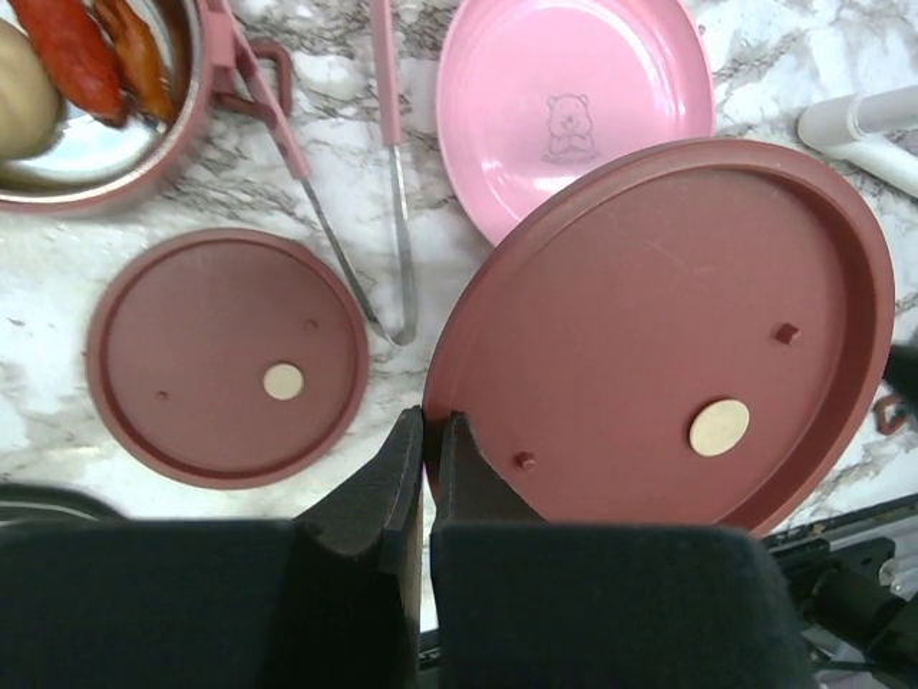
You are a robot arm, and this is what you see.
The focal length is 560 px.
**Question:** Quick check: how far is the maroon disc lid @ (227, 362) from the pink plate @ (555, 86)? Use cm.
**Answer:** 26

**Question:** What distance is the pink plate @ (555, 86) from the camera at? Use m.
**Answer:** 0.36

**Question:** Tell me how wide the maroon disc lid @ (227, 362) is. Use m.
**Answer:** 0.14

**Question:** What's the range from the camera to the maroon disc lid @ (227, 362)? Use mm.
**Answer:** 314

